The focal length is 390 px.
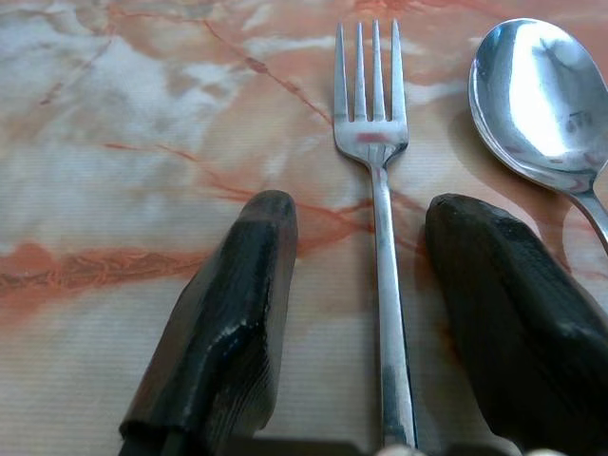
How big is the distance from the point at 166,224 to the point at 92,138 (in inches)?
1.95

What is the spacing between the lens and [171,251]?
103 mm

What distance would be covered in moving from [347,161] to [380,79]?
0.04 meters

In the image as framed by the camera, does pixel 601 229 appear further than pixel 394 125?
No

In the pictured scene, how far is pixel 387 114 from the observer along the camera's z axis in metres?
0.12

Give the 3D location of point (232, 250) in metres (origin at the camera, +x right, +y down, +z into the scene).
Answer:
(-0.014, 0.005, 0.078)

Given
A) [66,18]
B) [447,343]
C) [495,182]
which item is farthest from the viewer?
[66,18]

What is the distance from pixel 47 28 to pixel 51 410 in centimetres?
16.7

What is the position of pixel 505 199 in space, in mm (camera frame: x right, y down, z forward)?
(54, -7, 104)

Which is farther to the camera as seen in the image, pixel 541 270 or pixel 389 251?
pixel 389 251

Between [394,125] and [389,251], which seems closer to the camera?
[389,251]

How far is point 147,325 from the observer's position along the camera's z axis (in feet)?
0.30

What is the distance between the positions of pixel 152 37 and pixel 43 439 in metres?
0.15

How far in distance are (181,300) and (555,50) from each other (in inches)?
4.86

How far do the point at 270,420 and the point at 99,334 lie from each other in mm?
46

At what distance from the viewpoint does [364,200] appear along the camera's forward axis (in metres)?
0.11

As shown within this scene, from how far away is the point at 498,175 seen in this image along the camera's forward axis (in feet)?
0.35

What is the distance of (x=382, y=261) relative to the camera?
9.4 cm

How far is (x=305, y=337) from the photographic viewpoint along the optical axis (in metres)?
0.09

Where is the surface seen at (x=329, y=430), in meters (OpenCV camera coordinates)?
(0.005, 0.041, 0.077)

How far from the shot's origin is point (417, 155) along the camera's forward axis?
0.11 metres

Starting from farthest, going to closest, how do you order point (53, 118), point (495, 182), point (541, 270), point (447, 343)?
1. point (53, 118)
2. point (495, 182)
3. point (447, 343)
4. point (541, 270)

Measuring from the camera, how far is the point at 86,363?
0.09 metres
